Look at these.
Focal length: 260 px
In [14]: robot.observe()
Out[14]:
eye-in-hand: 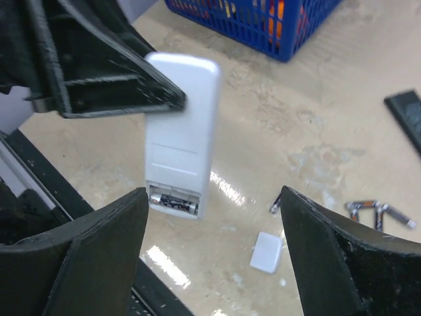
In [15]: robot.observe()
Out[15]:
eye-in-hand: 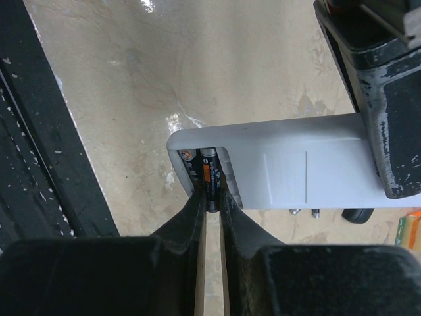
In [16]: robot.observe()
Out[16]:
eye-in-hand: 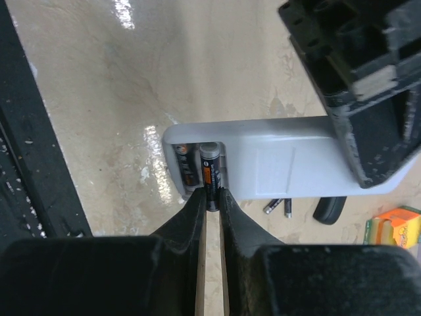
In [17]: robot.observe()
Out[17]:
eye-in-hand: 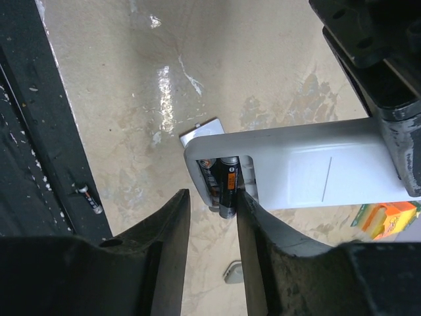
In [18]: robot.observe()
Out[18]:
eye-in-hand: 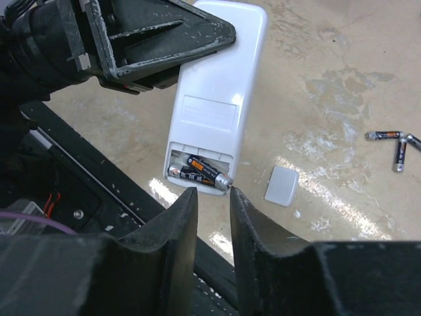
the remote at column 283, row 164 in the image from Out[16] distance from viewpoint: 5 inches
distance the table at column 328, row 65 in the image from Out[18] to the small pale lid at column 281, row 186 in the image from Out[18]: 7 inches
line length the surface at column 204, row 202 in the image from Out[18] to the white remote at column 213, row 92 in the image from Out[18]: 8 inches
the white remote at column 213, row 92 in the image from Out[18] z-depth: 7 inches
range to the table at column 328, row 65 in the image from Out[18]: 14 inches
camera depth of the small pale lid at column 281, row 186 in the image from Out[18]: 14 inches
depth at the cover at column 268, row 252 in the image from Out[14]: 14 inches
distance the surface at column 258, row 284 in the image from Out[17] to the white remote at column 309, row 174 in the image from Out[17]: 3 inches
